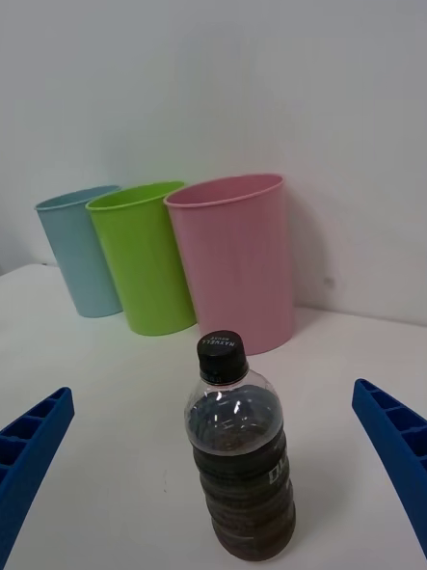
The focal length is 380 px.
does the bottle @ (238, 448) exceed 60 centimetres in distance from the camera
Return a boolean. false
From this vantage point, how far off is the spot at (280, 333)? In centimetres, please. 53.5 centimetres
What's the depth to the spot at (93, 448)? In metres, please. 0.423 metres
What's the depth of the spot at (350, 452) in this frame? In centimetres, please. 36.1 centimetres
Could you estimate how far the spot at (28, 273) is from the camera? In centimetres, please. 109.0 centimetres
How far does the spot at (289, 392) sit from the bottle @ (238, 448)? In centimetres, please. 22.9 centimetres
